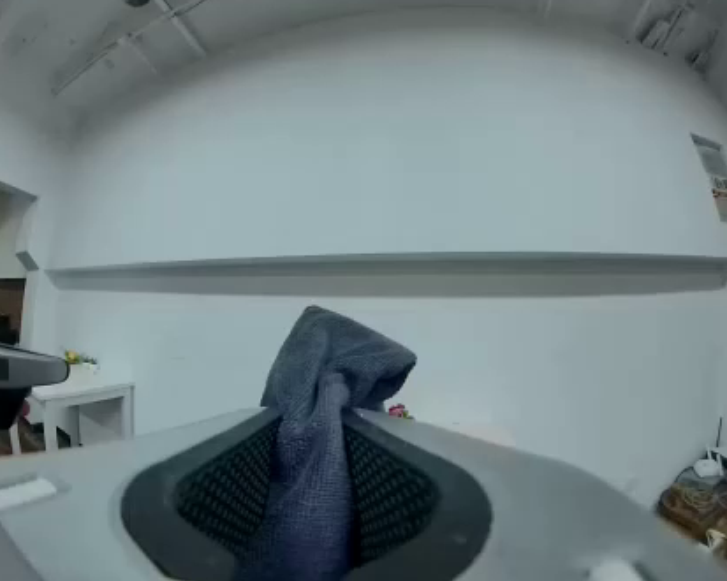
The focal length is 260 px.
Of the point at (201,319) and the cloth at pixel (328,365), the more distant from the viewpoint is the point at (201,319).
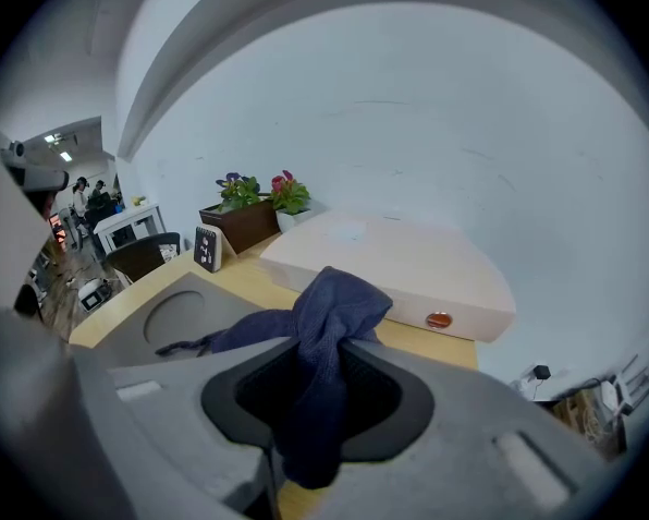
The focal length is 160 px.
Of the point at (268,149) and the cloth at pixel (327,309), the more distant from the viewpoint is the point at (268,149).
